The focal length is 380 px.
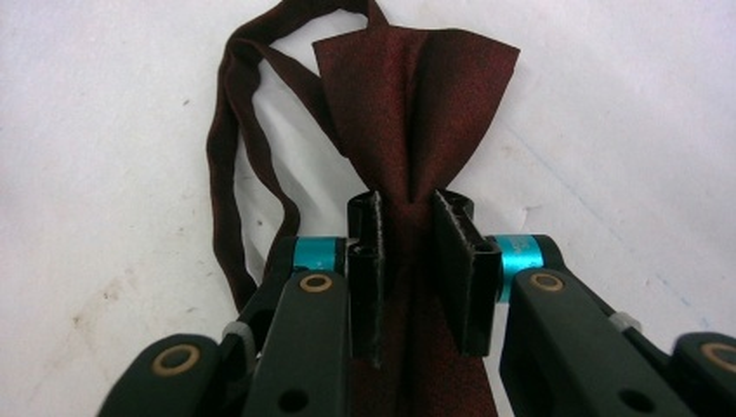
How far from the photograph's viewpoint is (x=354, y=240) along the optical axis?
0.285ft

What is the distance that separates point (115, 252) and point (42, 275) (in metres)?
0.03

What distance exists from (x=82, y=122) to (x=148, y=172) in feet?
0.13

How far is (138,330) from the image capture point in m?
0.13

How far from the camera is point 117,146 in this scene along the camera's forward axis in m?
0.14

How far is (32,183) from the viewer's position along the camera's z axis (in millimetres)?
150

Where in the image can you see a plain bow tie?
[408,112]

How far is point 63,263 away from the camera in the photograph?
143 millimetres

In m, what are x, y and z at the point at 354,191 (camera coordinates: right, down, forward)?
(-0.004, -0.006, 0.125)

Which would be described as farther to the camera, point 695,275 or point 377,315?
point 695,275

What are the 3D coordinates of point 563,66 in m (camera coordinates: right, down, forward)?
(0.061, -0.044, 0.117)

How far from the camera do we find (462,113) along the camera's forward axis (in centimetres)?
9.1

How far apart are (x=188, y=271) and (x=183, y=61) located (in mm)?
79

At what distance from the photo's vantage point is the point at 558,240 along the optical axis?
112 millimetres

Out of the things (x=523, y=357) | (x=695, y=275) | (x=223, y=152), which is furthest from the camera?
(x=223, y=152)

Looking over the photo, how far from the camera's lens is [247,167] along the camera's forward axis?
133 mm

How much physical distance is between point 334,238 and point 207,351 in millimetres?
38

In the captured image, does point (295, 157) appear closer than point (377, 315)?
No
